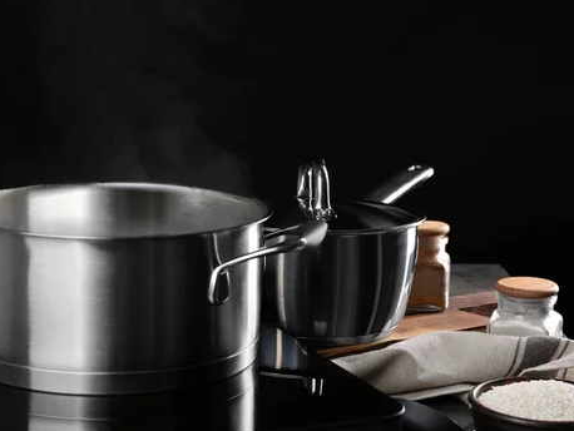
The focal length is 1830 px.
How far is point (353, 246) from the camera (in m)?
1.695
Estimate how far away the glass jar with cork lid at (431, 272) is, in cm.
185.2
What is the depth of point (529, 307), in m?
1.691
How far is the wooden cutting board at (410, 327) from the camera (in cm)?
181.6
